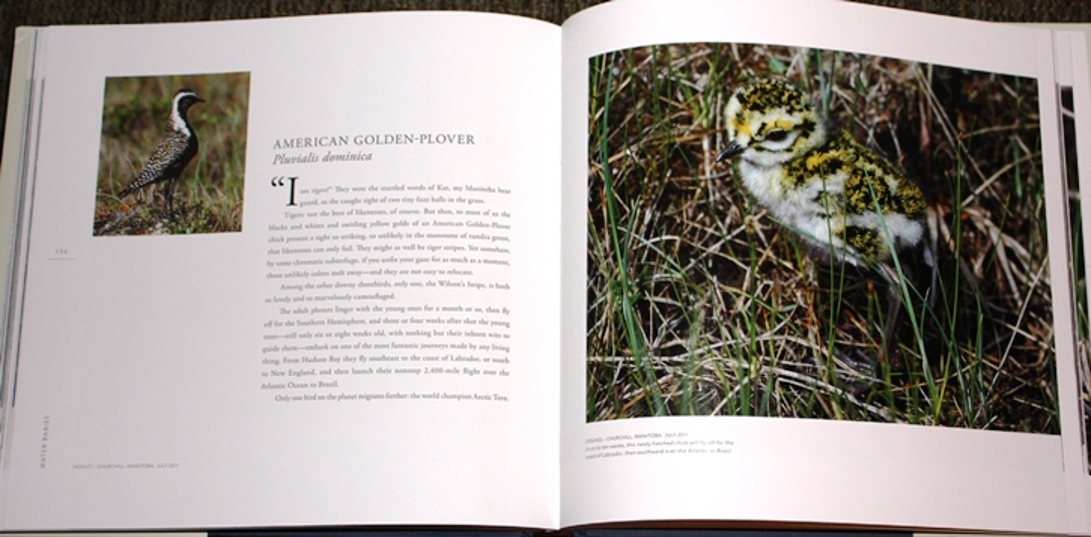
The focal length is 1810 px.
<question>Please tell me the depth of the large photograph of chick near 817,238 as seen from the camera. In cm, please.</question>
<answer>88.5</answer>
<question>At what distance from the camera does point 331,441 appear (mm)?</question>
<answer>874</answer>
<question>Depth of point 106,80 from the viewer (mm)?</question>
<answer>938</answer>
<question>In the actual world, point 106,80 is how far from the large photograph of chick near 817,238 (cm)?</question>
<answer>37.4</answer>
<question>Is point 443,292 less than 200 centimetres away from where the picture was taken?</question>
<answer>Yes.</answer>
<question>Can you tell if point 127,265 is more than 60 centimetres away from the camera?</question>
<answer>Yes.</answer>
